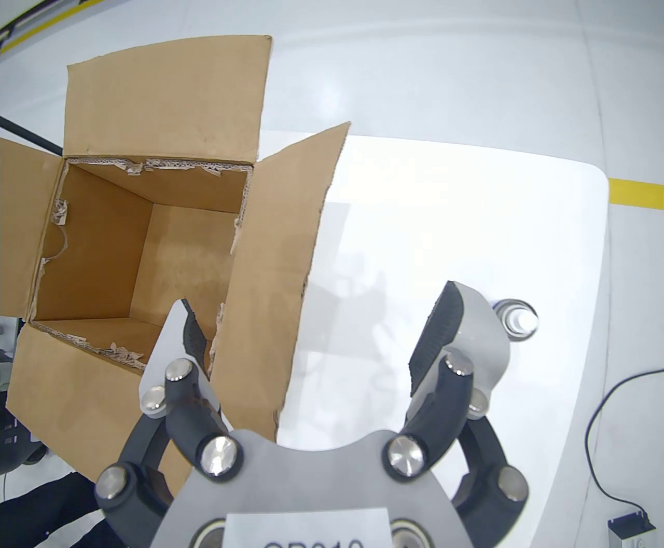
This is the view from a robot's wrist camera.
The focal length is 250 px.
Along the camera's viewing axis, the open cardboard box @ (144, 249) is 0.45 m out.
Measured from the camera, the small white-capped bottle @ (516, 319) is 0.23 m away.
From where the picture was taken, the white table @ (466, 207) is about 0.35 m away.
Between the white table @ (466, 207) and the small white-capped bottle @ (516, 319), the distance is 0.19 m.
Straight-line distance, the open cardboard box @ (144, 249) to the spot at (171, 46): 0.33 m.
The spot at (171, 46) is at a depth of 0.26 m.
